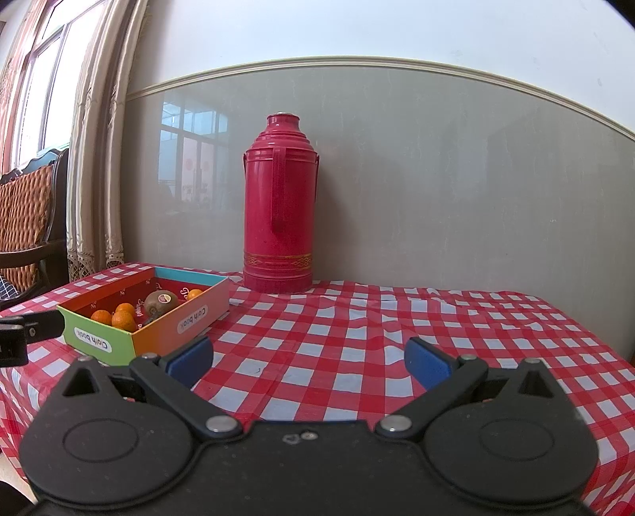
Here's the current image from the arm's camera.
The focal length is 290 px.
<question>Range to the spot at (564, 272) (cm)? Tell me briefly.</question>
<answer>Measured from the camera, the spot at (564, 272) is 57.6 cm away.</answer>
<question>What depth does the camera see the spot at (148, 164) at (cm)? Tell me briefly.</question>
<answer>The z-distance from the camera to the spot at (148, 164) is 74.8 cm.</answer>
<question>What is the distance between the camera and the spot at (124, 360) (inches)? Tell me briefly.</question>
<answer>From the viewpoint of this photo, the spot at (124, 360) is 10.6 in away.</answer>
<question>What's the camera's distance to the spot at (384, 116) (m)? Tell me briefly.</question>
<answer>In camera coordinates, the spot at (384, 116) has a depth of 0.607 m.</answer>
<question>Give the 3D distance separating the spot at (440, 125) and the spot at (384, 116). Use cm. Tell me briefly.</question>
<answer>A string stretched from the spot at (440, 125) to the spot at (384, 116) would measure 13.5 cm.</answer>
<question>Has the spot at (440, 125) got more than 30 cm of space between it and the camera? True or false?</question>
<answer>true</answer>
